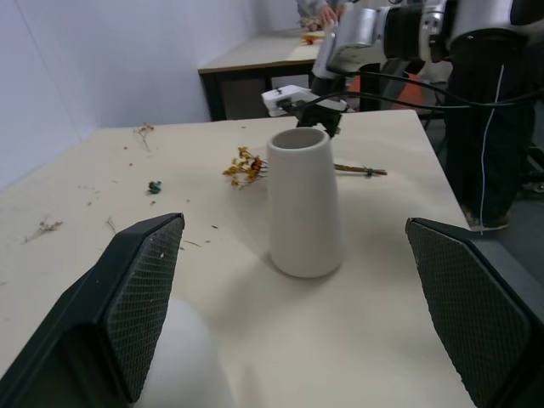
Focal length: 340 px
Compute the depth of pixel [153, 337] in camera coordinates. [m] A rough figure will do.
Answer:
0.08 meters.
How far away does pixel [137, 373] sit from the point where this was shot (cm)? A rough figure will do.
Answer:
7 centimeters.
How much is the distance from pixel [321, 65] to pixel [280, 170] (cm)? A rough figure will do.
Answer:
19 centimeters.
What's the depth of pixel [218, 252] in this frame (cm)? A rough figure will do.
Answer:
39 centimeters.
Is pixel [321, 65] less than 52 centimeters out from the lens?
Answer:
Yes.
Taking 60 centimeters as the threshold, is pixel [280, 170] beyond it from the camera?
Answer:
No.
